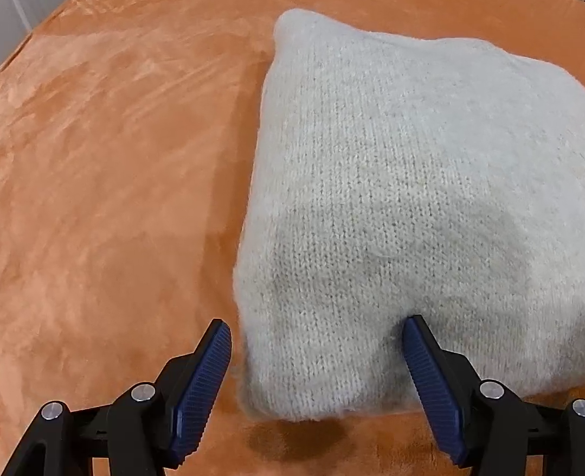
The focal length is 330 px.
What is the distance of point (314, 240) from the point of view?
114mm

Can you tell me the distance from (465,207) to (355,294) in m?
0.054

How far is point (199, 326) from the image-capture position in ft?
0.530

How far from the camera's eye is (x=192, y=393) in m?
0.079

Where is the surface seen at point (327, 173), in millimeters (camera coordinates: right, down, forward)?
(13, -24, 123)

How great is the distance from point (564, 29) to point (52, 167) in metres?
0.728

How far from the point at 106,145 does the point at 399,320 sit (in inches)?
9.81

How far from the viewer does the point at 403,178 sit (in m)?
0.119

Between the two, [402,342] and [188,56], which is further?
[188,56]

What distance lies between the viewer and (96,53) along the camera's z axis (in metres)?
0.325

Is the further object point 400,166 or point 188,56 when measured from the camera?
point 188,56

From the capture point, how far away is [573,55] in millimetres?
296

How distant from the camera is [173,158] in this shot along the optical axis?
217 millimetres

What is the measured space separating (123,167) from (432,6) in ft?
1.328

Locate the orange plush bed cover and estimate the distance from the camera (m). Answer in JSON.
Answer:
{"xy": [72, 201], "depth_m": 0.211}

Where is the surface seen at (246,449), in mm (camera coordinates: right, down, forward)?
(-23, 99, 135)

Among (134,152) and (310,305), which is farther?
(134,152)

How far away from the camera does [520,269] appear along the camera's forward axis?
4.21 inches

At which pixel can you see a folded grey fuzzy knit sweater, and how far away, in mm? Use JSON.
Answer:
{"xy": [424, 179], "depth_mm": 119}
